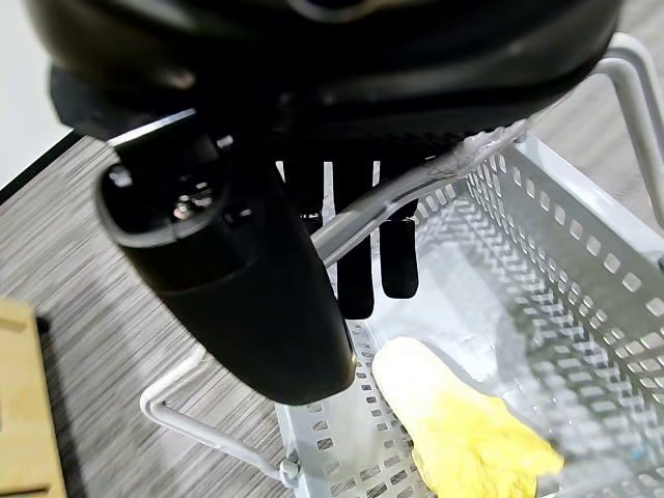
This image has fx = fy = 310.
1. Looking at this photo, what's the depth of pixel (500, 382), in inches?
I'd estimate 12.9 inches.
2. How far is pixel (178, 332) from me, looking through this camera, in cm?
79.1 centimeters from the camera.
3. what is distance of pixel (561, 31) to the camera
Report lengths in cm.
Around 4.5 centimeters.
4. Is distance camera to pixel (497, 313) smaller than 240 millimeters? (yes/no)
no
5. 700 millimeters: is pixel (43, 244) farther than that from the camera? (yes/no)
yes
